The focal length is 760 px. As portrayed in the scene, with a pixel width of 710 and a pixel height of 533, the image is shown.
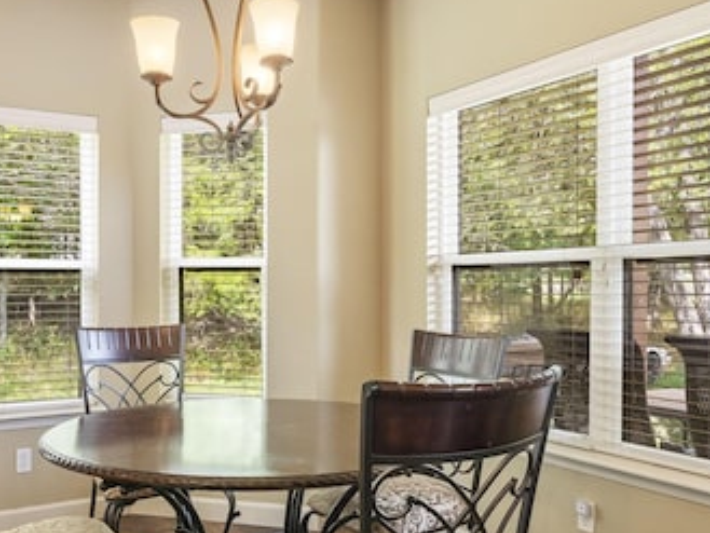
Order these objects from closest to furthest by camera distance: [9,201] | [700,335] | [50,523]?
[50,523] < [700,335] < [9,201]

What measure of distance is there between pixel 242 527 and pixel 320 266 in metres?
1.41

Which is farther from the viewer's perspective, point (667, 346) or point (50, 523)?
point (667, 346)

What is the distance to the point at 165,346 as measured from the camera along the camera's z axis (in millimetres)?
3215

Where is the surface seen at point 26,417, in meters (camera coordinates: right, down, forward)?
(-1.67, 0.77, 3.69)

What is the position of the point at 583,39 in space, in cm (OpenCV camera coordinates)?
(86, -86, 300)

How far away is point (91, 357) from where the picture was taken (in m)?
3.01

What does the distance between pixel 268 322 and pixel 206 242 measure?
0.56 metres

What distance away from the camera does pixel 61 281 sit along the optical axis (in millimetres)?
3863

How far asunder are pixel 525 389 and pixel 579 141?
1.70 meters

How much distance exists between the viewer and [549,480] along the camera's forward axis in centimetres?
313

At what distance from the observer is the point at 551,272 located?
126 inches

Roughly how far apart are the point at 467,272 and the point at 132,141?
1924 mm

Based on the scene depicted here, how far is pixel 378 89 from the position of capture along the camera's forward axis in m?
4.09

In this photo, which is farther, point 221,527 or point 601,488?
point 221,527

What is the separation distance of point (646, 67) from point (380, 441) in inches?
77.7

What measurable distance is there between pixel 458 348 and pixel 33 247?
2264 millimetres

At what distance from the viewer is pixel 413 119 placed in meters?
3.88

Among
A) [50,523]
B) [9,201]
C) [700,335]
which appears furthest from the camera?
[9,201]

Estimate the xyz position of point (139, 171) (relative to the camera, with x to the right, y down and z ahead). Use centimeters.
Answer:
(-118, -51, 405)

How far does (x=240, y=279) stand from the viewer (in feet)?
13.2

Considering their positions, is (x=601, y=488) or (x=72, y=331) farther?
(x=72, y=331)

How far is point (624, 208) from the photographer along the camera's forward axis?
287cm
